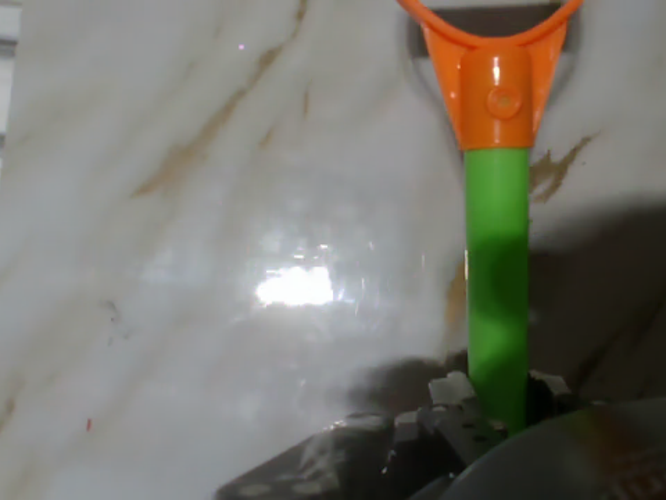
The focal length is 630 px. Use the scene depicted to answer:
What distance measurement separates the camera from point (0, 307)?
30.6 cm

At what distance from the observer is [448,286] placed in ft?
0.954

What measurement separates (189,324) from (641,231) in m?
0.216

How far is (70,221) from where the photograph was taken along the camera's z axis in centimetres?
30.6

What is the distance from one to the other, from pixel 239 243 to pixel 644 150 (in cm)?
19.6

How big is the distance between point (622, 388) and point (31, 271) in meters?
0.280

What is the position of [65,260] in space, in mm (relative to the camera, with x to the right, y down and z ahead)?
(-124, 5, 305)

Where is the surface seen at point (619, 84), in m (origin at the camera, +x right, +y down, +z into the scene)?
(0.136, -0.079, 0.290)

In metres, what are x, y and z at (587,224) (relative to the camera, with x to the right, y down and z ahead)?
(0.120, -0.012, 0.288)

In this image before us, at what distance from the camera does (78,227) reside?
1.002 feet

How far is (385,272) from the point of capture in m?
0.293

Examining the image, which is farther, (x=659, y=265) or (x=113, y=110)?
(x=113, y=110)

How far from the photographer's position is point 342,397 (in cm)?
29.2

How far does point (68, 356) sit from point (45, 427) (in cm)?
3.4

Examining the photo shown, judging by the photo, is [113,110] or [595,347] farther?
[113,110]

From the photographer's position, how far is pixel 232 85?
30.3 centimetres

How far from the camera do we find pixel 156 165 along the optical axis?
304 millimetres

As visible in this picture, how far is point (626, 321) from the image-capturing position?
28.4 centimetres

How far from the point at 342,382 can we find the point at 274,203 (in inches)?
3.53

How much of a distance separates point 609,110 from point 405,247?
0.117 m

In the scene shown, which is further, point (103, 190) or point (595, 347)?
point (103, 190)
